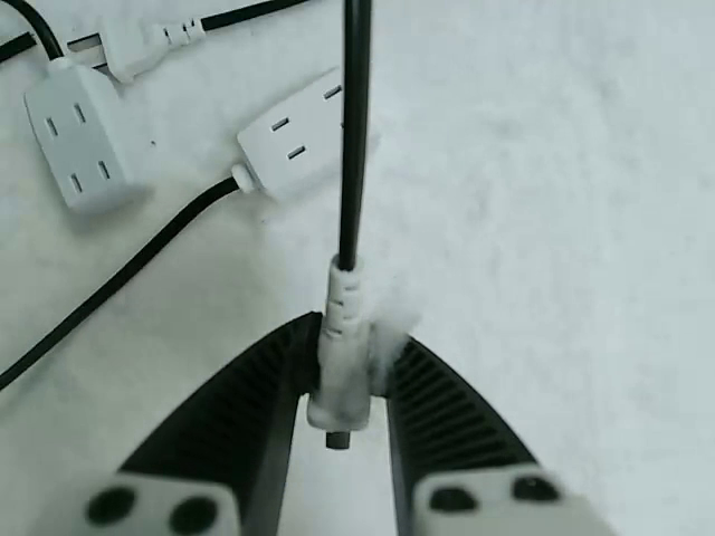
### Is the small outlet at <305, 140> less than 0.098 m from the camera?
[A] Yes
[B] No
[B]

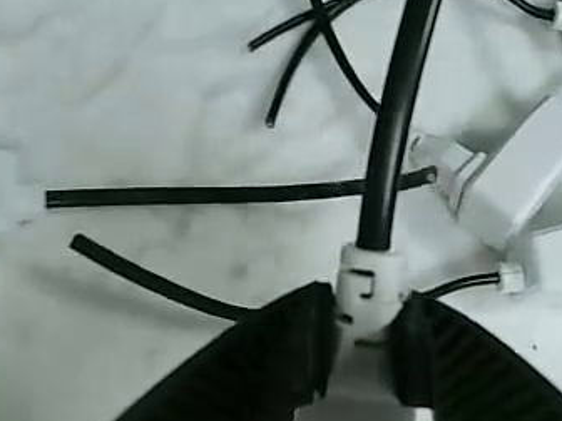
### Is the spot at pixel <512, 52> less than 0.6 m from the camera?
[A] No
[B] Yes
[B]

